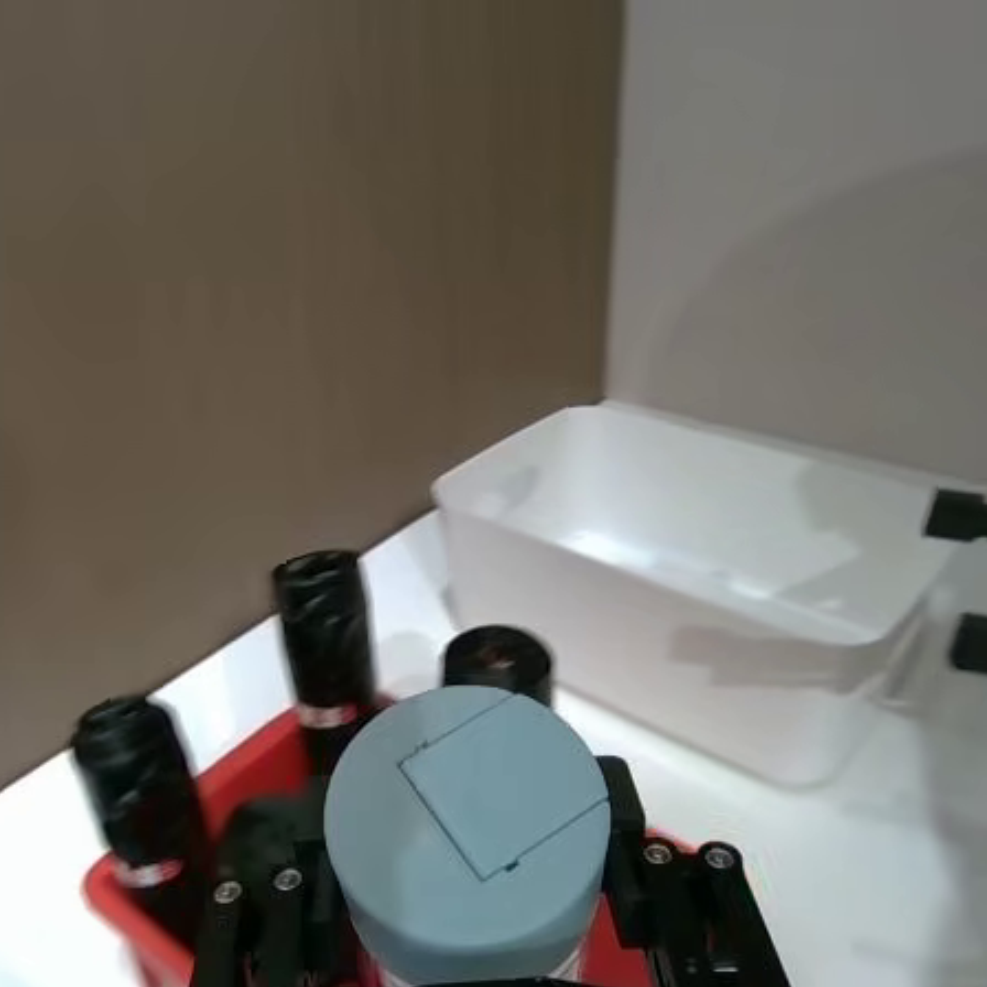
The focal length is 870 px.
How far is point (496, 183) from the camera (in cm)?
75.0
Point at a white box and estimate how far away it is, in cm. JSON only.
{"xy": [743, 562], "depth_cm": 66.6}
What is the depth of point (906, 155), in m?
0.730
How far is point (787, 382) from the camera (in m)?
0.876
